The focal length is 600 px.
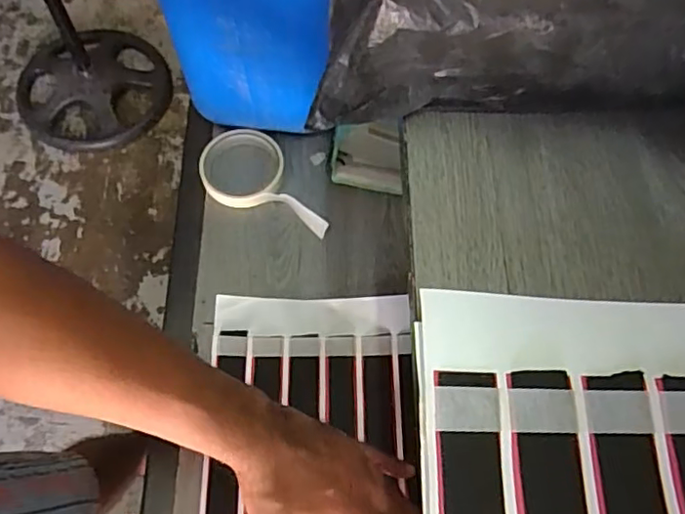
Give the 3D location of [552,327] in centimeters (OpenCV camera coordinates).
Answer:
(9.8, 3.3, 27.8)

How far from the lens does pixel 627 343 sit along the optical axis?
278mm

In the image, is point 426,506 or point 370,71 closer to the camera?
point 426,506

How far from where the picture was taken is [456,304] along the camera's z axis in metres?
0.277

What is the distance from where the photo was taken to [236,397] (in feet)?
1.409

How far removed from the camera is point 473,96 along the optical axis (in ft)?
1.129

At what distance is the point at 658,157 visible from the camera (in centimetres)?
34.3

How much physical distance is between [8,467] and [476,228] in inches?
23.19

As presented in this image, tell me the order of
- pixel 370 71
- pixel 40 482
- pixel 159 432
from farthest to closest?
pixel 40 482 > pixel 159 432 > pixel 370 71

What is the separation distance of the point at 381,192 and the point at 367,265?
80 mm

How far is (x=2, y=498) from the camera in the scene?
22.47 inches

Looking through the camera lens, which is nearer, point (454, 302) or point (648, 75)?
point (454, 302)

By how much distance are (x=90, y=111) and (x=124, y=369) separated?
148.7cm

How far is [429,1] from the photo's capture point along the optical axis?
277 mm

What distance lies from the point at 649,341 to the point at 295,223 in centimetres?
42.4

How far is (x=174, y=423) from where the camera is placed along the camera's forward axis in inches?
15.85

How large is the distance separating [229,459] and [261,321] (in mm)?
183

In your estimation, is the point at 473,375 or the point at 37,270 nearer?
the point at 473,375

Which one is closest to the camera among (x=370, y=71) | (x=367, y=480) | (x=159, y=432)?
(x=370, y=71)

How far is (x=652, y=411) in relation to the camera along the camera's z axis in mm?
266

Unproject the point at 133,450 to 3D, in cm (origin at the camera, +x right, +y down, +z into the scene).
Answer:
(-35.4, 32.7, 101.3)

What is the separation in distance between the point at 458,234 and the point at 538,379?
0.087m

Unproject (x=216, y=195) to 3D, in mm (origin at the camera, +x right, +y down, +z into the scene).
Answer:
(-137, -66, 648)
